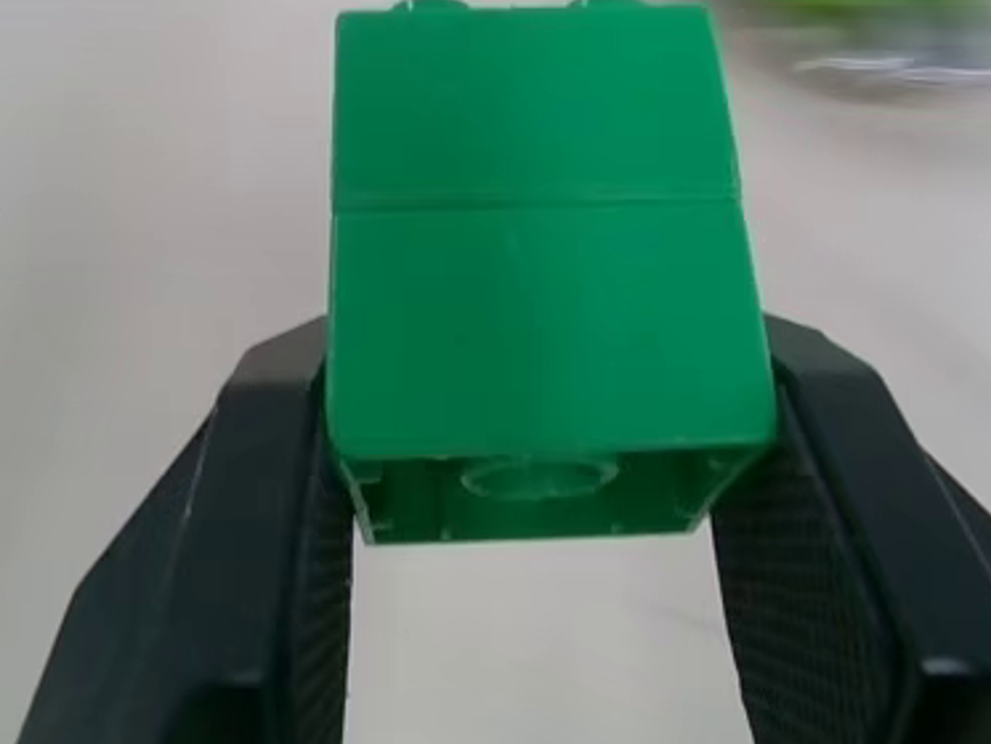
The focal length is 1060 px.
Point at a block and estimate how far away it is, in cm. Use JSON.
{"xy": [540, 267], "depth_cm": 7.7}
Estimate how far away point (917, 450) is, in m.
0.069
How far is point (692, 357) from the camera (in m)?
0.074
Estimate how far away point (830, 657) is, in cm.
6.5
